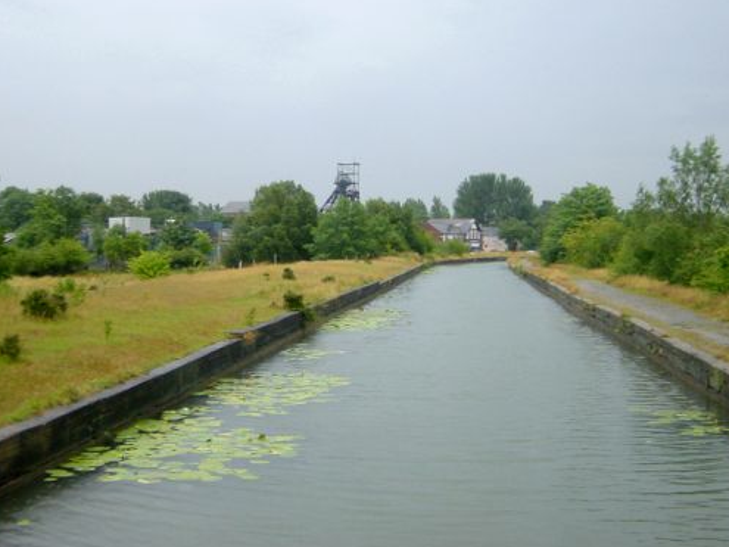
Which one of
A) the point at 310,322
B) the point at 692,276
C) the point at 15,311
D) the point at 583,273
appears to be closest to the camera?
the point at 15,311

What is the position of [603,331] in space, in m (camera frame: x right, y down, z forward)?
(6.43, 1.55, 25.15)

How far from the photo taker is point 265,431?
36.3 feet

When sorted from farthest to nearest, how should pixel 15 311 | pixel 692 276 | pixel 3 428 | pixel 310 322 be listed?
pixel 692 276
pixel 310 322
pixel 15 311
pixel 3 428

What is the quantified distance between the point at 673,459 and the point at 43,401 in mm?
6598

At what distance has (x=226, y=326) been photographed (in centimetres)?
2015

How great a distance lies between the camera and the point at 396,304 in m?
37.0

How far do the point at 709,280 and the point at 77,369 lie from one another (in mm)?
21104

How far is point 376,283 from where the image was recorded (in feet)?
149

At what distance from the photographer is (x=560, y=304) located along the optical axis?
37.1 m

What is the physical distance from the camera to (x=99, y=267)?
79.4 meters

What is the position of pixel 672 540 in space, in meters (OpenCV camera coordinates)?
(2.30, 1.99, 7.00)

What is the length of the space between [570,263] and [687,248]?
123ft

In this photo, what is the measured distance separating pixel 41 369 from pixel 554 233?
6789 cm

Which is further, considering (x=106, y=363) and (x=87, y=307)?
(x=87, y=307)

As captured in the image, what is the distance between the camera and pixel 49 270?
60897 mm

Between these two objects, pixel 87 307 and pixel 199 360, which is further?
pixel 87 307

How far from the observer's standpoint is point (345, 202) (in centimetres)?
7819

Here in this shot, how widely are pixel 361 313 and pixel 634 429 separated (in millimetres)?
20743

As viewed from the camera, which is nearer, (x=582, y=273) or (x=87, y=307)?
(x=87, y=307)

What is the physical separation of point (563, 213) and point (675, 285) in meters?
42.0

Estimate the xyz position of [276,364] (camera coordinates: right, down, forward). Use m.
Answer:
(-1.70, 1.76, 17.96)

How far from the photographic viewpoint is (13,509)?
300 inches
